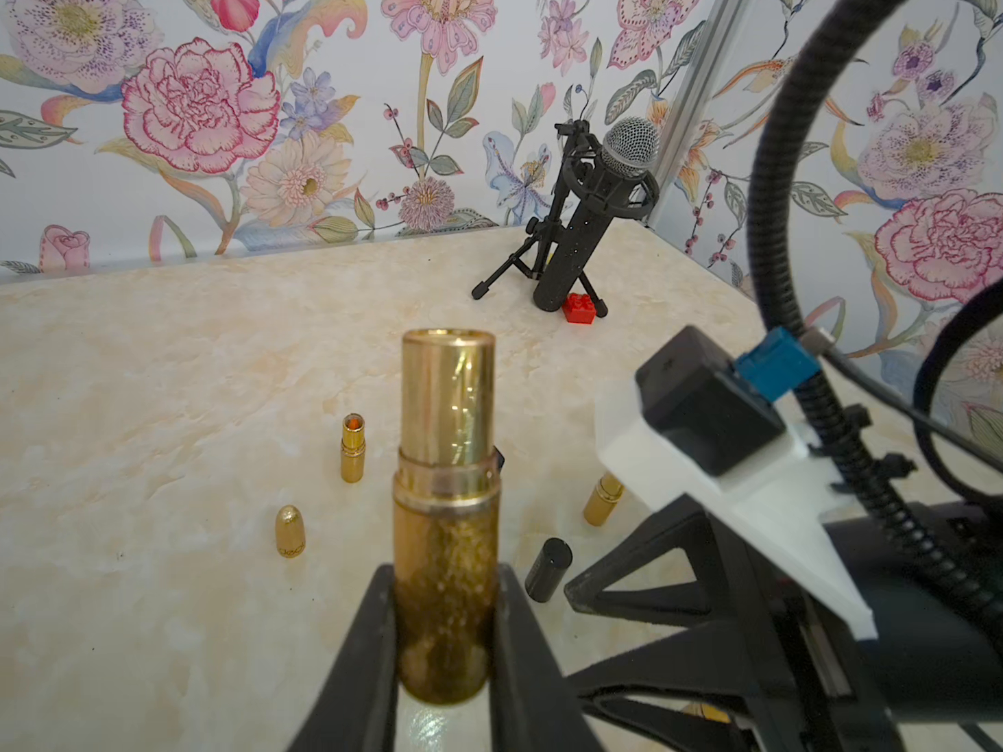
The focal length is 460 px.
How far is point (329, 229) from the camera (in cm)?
65.7
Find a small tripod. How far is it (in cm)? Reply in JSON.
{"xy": [541, 232], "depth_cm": 57.3}
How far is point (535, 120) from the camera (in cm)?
70.7
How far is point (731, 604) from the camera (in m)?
0.16
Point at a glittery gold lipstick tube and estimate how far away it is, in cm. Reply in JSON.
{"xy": [445, 480], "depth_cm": 8.1}
